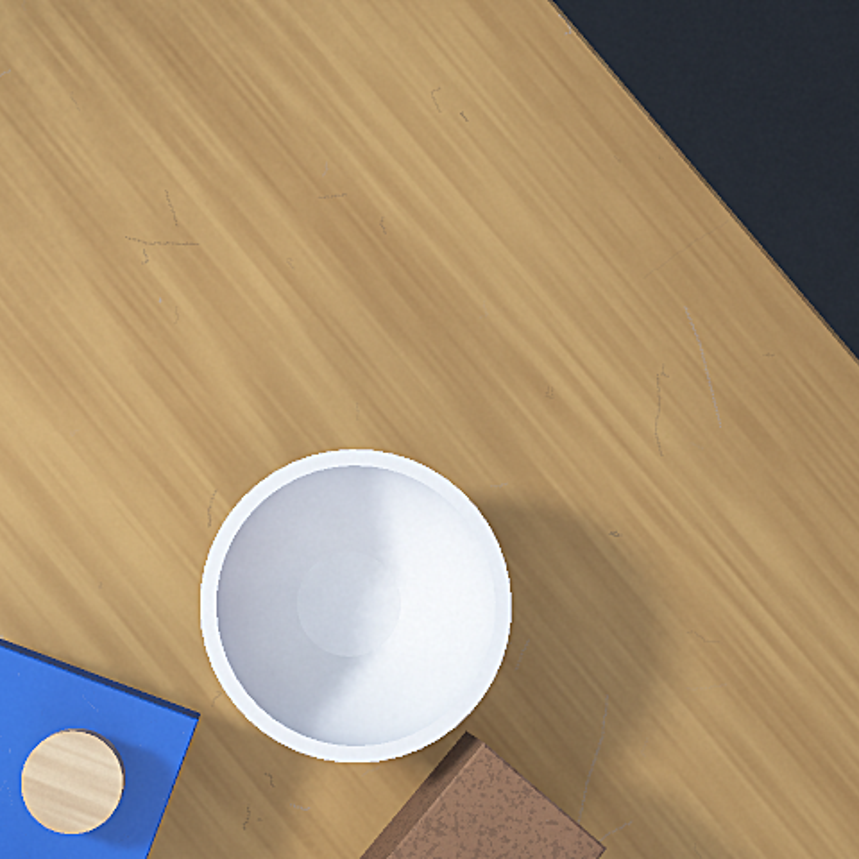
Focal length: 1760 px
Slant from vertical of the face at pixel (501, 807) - 90°
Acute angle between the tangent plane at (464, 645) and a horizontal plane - 58°
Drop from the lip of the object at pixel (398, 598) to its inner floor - 3.6 cm
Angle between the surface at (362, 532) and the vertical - 46°
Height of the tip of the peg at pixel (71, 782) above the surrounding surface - 1.2 cm
